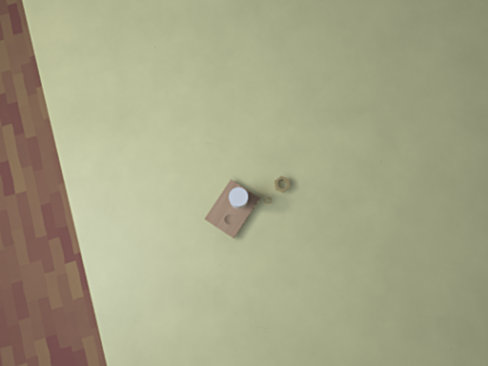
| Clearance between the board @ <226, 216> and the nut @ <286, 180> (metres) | 0.024 |
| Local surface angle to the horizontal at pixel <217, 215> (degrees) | 0 |
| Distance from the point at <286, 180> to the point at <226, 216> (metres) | 0.093 |
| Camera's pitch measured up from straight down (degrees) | 9 |
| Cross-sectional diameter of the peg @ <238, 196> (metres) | 0.023 |
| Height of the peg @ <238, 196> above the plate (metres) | 0.037 |
